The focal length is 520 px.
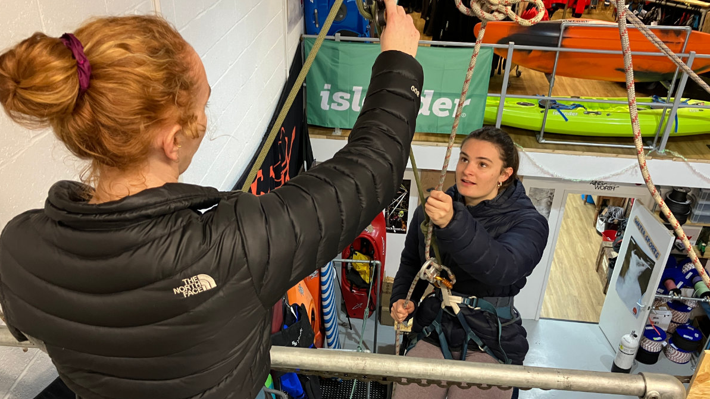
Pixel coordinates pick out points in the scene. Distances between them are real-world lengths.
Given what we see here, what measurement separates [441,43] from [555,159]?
4.97 feet

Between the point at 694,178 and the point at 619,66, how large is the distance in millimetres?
1218

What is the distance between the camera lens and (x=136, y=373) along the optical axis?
737mm

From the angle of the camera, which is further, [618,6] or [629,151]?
[629,151]

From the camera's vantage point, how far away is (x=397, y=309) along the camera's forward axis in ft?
6.38

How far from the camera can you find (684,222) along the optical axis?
509 cm

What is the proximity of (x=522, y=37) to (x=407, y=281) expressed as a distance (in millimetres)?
3657

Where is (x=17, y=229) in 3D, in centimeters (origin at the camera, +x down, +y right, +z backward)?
(4, -46, -72)

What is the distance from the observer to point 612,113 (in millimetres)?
4700

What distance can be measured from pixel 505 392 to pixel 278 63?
263 cm

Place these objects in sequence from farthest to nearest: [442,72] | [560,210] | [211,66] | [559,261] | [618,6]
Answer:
[559,261]
[560,210]
[442,72]
[211,66]
[618,6]

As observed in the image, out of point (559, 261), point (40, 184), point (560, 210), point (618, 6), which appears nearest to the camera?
point (618, 6)

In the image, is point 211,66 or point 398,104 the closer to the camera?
point 398,104

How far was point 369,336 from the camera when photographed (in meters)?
5.41

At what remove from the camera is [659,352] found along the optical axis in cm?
504

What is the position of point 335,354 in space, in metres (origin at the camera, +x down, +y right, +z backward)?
(0.33, -0.04, -1.10)

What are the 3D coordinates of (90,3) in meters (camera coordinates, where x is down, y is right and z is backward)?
(-0.53, -0.72, -1.41)

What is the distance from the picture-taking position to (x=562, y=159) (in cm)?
456

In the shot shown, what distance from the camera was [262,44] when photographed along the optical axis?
10.2 ft

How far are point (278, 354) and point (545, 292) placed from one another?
5.67m

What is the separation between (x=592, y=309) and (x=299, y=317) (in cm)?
410

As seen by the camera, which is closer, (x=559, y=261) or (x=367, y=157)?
(x=367, y=157)

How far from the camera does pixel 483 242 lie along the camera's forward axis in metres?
1.52
